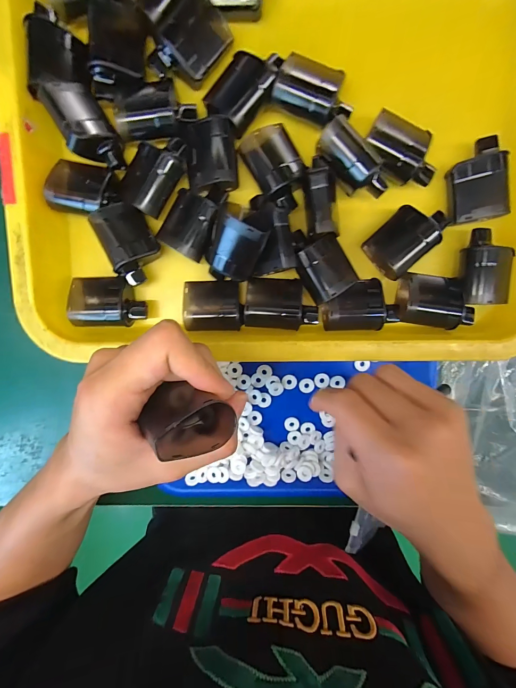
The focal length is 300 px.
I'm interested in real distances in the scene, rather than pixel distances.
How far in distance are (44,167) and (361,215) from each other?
0.767 feet

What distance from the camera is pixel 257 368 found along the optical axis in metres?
0.274

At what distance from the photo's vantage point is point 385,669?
20.0cm

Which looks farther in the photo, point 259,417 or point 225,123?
point 259,417

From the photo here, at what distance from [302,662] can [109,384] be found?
22.4 cm

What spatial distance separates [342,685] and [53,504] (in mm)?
212

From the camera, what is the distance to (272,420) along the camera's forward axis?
282mm

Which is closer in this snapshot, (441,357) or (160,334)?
(160,334)

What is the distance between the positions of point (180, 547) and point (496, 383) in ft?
1.523

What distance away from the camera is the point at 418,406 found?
0.565 feet

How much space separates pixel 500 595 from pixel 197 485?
0.758ft

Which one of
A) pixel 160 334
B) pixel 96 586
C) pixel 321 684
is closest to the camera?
pixel 160 334

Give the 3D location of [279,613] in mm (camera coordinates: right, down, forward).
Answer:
(17, 208, 233)

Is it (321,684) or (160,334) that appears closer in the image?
(160,334)

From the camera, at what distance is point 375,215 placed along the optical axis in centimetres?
23.1

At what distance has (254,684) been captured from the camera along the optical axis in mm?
182

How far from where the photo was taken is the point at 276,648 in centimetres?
20.4

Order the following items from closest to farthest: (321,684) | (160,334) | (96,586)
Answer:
1. (160,334)
2. (321,684)
3. (96,586)

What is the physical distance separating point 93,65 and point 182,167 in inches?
3.34

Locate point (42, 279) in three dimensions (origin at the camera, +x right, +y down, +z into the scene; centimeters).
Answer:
(-15.5, -4.7, 21.7)

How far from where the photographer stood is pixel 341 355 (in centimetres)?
21.4

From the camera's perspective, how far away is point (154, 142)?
211 millimetres

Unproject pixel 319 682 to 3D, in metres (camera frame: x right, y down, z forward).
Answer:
(0.038, 0.212, 0.189)
